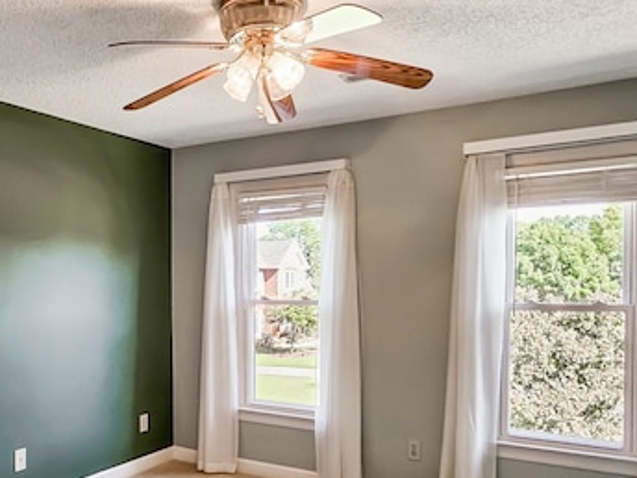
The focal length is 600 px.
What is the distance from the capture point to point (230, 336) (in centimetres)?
431

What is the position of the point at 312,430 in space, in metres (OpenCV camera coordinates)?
(-0.05, 1.33, 4.12)

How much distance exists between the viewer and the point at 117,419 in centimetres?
400

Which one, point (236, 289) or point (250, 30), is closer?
point (250, 30)

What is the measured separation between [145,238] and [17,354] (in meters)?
1.39

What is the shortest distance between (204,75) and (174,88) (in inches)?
5.4

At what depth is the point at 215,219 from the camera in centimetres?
439

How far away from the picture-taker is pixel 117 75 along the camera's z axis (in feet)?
9.88

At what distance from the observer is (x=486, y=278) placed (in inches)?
144

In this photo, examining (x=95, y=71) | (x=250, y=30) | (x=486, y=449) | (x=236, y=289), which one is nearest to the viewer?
(x=250, y=30)

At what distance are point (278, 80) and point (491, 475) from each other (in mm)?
2581

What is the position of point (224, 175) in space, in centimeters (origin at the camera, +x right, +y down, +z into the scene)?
(-70, -46, 442)

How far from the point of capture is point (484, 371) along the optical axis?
3.60 metres

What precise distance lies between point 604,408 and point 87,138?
11.5 feet

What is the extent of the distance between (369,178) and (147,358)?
205 cm

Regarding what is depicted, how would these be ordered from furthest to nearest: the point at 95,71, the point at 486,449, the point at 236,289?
the point at 236,289 > the point at 486,449 > the point at 95,71

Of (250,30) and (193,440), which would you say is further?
(193,440)

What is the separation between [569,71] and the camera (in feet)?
11.1

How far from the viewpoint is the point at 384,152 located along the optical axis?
405cm

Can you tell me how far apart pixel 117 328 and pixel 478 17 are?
2.90 meters

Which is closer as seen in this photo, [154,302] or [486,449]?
[486,449]

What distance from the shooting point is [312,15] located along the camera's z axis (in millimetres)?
2406

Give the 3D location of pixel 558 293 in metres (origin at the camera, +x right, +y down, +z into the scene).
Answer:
(1.32, 0.33, 3.66)
